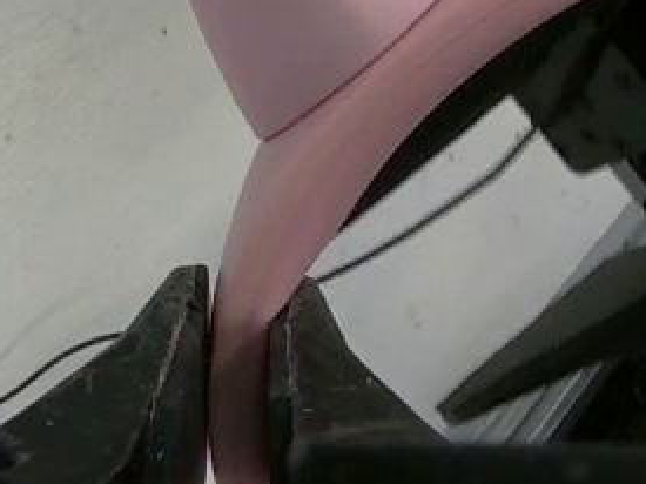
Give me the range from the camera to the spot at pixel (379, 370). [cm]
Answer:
About 49.6 centimetres
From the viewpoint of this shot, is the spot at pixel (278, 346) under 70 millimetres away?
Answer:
No
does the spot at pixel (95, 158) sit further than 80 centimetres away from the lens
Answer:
No
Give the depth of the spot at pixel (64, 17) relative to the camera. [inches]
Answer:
About 17.0 inches
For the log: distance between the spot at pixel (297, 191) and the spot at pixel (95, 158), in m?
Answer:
About 0.340 metres
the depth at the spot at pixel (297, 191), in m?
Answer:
About 0.113 metres
